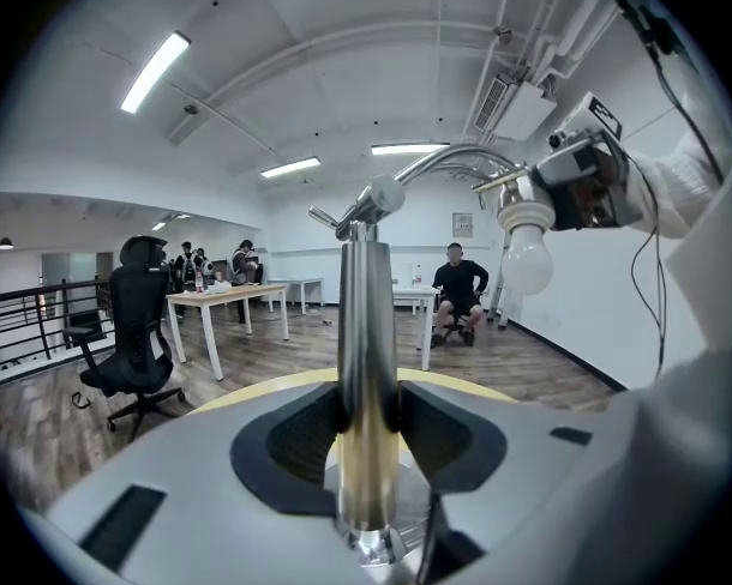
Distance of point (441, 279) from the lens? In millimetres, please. Approx. 2249 millimetres.
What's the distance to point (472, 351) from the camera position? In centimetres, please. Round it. Approx. 187 centimetres.
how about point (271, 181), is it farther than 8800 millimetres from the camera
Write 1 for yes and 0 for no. 0
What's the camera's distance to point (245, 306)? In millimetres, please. Approx. 2330 millimetres.
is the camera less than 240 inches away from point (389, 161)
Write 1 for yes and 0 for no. 1
